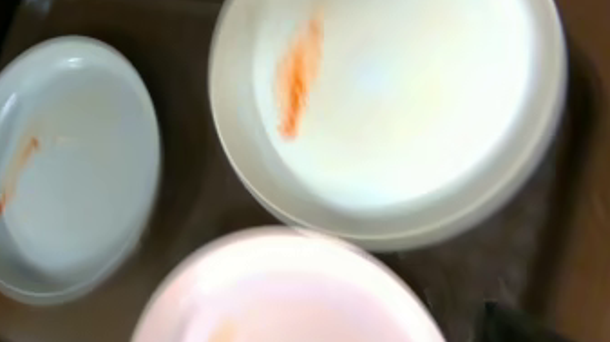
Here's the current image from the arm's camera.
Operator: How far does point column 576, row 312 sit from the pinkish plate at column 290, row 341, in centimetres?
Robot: Roughly 14.4 cm.
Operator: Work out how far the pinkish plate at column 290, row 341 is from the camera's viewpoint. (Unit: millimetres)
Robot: Approximately 347 mm.
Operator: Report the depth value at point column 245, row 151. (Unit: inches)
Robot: Estimated at 14.0 in.
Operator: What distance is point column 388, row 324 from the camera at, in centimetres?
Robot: Around 32.6 cm.
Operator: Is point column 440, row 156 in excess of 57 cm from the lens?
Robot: no
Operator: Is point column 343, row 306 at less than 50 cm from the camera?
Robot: yes
